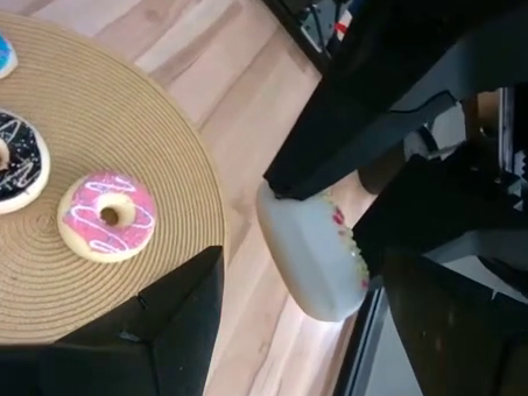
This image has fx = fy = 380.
> hmm, the cream donut seen at (106, 220)... left of my hand or right?
left
> How far does the TCP still need to travel forward to reach the level of the cream donut seen at (106, 220)? Give it in centimetres.
about 21.2 centimeters
